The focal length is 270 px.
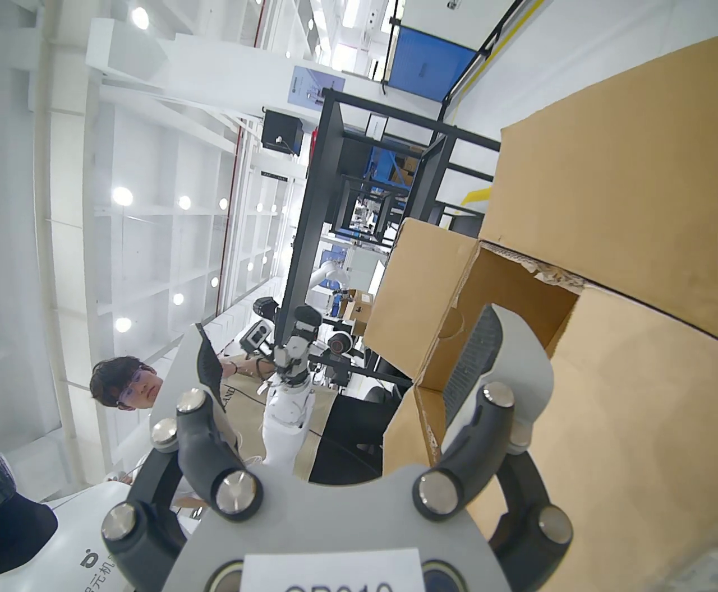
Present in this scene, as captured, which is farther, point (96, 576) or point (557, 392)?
point (96, 576)

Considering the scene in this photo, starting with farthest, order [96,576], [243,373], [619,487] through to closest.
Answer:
[243,373]
[96,576]
[619,487]

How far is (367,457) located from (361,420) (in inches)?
4.61

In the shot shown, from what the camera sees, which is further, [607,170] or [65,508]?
[65,508]

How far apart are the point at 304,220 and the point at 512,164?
629 mm

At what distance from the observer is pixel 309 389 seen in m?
0.59

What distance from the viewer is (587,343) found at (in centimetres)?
14.9

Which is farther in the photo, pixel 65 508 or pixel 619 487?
pixel 65 508

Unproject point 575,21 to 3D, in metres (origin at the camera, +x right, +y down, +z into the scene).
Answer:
(1.336, -1.629, 1.376)

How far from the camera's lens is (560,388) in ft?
0.53

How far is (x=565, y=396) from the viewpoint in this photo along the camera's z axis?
157mm

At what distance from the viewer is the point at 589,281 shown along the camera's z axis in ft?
0.52

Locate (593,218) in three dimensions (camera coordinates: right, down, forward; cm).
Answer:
(14.4, -4.5, 15.3)

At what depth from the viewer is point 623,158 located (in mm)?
133

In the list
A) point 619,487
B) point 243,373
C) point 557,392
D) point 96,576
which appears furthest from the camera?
point 243,373

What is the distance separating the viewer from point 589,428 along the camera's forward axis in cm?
13.4

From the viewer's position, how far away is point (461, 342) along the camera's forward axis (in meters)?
0.38

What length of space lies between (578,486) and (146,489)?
0.19m

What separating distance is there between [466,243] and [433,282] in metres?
0.07

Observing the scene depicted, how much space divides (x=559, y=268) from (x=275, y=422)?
0.59 meters

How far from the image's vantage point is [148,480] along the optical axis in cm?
7.0

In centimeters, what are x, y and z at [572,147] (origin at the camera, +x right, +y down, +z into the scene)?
(15.3, -10.2, 17.5)
